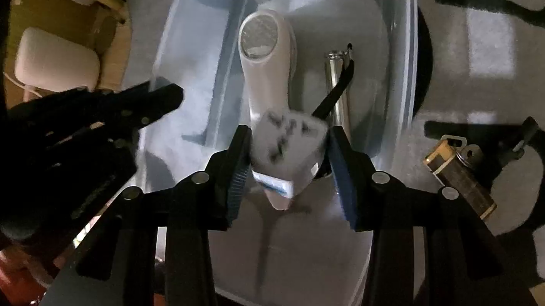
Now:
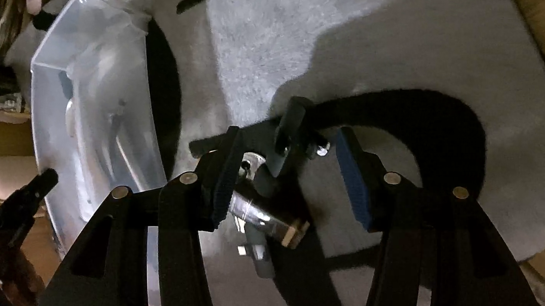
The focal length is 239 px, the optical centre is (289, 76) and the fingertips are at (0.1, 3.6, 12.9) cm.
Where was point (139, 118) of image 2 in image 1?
[361, 69]
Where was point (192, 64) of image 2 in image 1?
[447, 53]
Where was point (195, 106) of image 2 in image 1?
[443, 91]
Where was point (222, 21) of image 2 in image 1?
[478, 34]
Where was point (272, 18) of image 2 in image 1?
[512, 55]
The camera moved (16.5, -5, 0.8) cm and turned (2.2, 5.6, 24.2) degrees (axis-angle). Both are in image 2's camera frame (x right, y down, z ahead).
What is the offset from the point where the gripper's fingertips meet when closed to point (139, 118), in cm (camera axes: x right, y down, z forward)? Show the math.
In image 1: (361, 69)
Lens distortion: too large to triangulate
Depth by eye ≈ 17.3 cm
Right of the camera ≈ -12.9 cm
Down from the camera ≈ 3.6 cm
Offset = (right, down, depth) − fingertips = (-12.9, 3.6, 17.3) − (0.1, 3.6, 12.9) = (-13.0, 0.0, 4.4) cm
Would closing now pinch that exact spot? no
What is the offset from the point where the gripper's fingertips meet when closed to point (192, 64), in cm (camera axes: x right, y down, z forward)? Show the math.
In image 1: (447, 53)
Lens distortion: too large to triangulate
Depth by eye ≈ 16.3 cm
Right of the camera ≈ -7.1 cm
Down from the camera ≈ -0.9 cm
Offset = (right, down, depth) − fingertips = (-7.1, -0.9, 16.3) − (0.1, 3.6, 12.9) = (-7.2, -4.5, 3.4) cm
Would closing now pinch that exact spot? no
